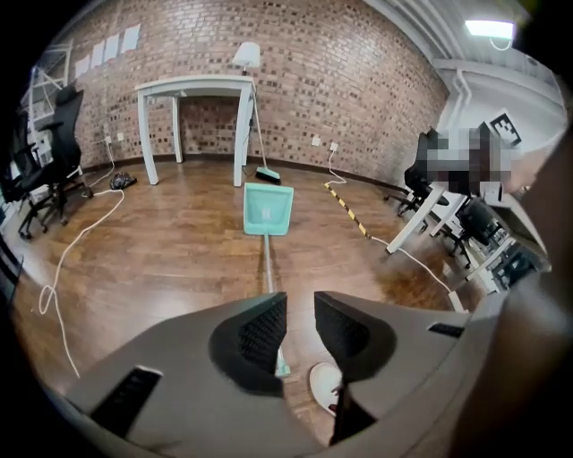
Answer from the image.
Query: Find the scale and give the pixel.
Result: I don't see any scale in this image.
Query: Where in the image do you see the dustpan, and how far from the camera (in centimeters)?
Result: (267, 208), 67.2 centimeters
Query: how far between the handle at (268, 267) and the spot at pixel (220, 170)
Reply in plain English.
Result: Around 105.7 centimeters.
